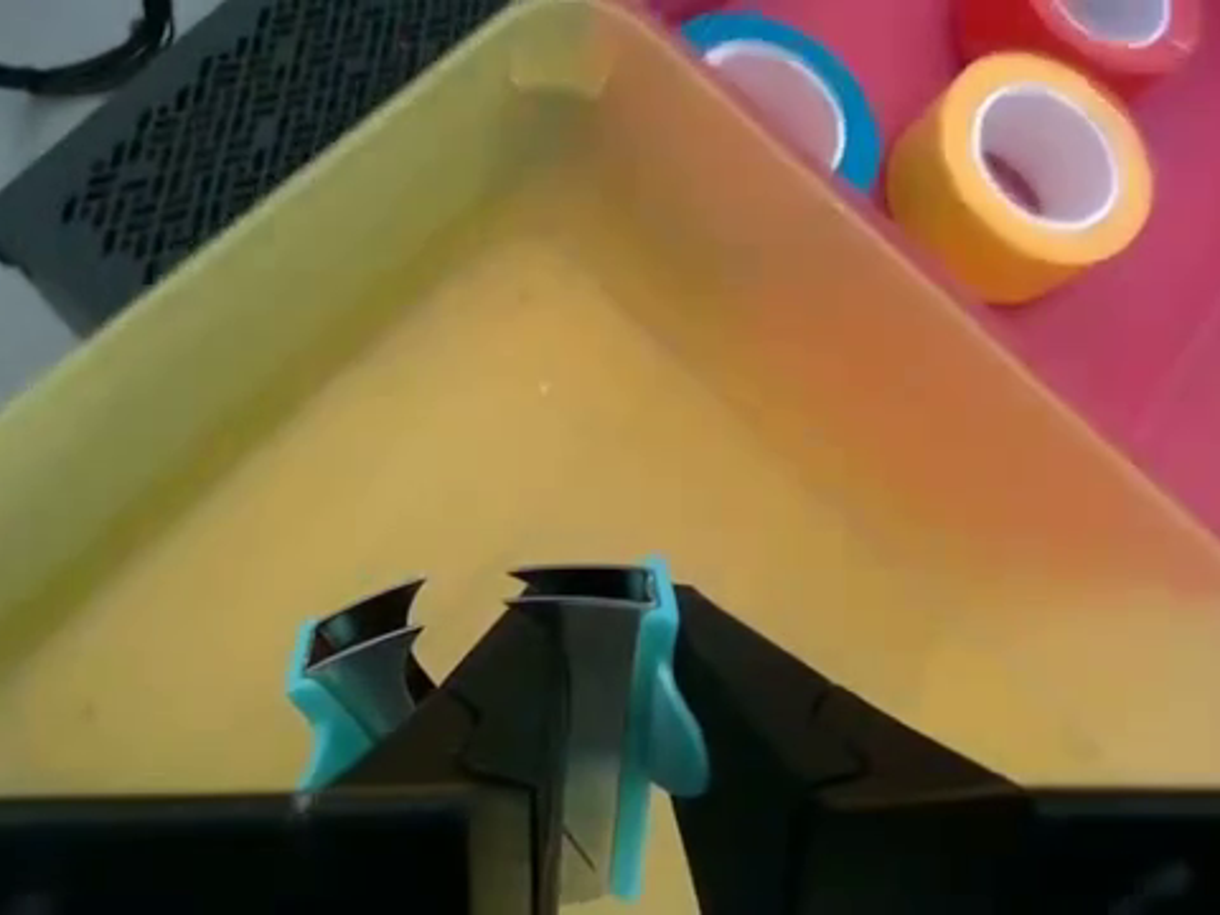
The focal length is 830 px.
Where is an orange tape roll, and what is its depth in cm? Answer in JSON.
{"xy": [1017, 174], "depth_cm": 21.8}
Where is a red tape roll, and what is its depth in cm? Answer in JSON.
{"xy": [1124, 39], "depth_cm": 22.7}
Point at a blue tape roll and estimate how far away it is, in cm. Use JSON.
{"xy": [740, 36], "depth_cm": 21.1}
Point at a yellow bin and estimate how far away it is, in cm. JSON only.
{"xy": [555, 341], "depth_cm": 20.0}
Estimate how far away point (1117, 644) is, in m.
0.18
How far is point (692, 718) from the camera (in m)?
0.08
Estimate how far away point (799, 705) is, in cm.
7.0
